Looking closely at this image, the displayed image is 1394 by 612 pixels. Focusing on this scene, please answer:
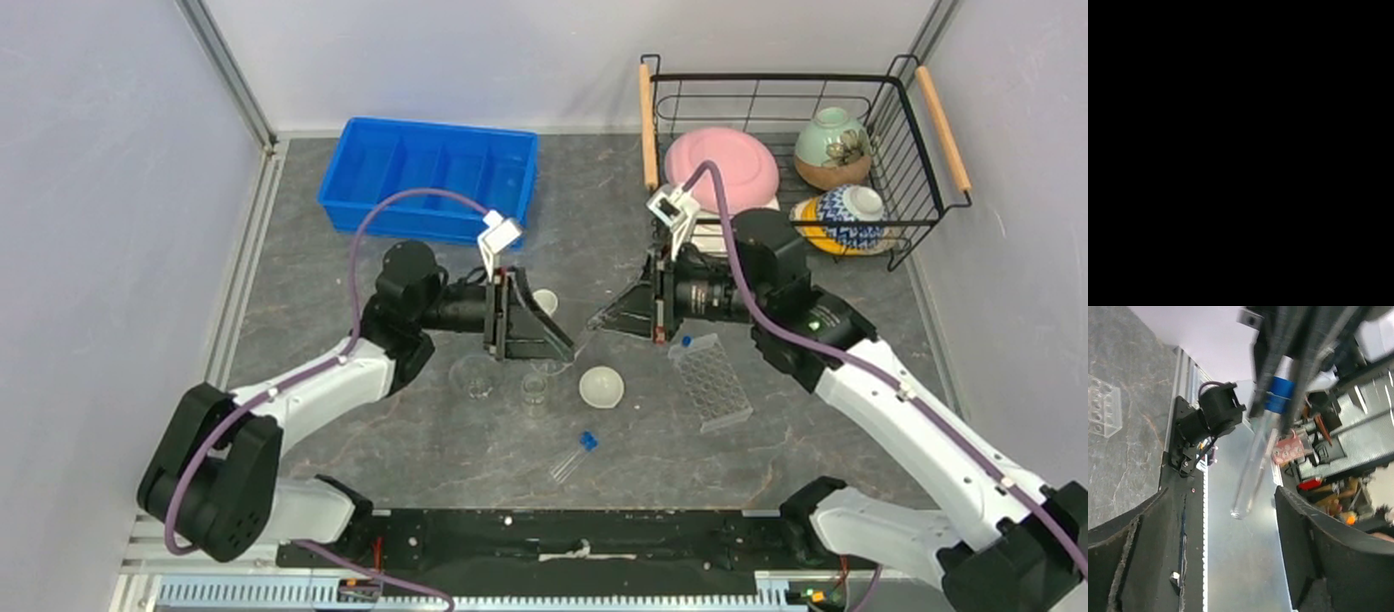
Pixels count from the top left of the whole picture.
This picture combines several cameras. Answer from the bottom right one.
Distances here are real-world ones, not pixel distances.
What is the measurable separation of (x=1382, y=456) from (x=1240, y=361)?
3.959m

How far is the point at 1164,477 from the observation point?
441 mm

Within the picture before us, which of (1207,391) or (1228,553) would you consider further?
(1228,553)

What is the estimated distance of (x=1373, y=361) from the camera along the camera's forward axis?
0.449 m

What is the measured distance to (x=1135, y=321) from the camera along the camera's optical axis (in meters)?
0.560

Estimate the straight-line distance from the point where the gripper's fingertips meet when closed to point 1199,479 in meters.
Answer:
0.387

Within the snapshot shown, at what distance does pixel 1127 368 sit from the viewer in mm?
471

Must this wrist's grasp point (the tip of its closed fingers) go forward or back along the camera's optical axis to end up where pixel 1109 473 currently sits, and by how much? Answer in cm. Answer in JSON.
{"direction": "forward", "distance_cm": 20.0}

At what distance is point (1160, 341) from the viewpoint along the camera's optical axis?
0.620 m

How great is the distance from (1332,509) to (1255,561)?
438.6 centimetres

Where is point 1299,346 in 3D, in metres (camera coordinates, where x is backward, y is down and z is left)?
(-0.130, -0.058, -0.030)

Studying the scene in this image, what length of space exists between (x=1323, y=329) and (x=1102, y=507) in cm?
32.2

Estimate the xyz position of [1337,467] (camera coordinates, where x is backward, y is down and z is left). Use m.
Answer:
(-4.313, 0.136, -1.614)

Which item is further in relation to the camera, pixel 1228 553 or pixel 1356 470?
pixel 1356 470

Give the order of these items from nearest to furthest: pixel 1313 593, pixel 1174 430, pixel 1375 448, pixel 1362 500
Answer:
pixel 1313 593 < pixel 1174 430 < pixel 1375 448 < pixel 1362 500

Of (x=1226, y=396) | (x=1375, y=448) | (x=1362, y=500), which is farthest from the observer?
(x=1362, y=500)

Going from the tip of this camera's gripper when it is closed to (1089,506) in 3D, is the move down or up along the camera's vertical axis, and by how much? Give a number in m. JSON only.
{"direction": "down", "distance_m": 0.042}

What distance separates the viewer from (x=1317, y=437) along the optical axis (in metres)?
4.257

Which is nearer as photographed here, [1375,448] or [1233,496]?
[1233,496]

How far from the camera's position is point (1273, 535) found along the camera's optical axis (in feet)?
2.423

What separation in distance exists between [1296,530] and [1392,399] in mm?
4693

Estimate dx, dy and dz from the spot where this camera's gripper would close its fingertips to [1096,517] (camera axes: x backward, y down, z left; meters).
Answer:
(-0.157, 0.056, 0.174)

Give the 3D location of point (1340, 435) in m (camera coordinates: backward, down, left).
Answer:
(-4.308, -0.402, -1.675)

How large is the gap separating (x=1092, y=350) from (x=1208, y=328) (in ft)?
1.142

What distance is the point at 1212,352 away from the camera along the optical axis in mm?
742

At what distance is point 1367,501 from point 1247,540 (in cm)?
438.0

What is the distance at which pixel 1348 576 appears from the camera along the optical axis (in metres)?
0.062
